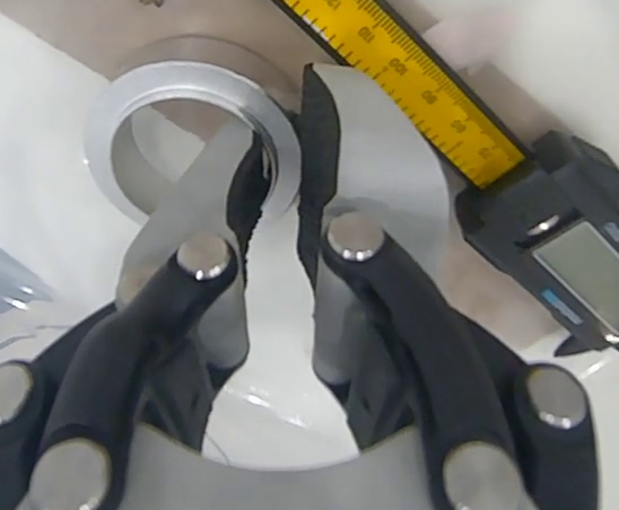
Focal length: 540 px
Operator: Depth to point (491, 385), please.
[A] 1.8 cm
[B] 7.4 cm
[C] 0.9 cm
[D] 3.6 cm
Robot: B
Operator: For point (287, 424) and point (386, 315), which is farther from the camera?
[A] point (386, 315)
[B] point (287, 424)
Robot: B
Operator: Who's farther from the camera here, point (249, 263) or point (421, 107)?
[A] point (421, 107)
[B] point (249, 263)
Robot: B
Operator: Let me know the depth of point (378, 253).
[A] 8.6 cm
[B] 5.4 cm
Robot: A
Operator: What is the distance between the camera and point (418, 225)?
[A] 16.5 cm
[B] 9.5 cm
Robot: B
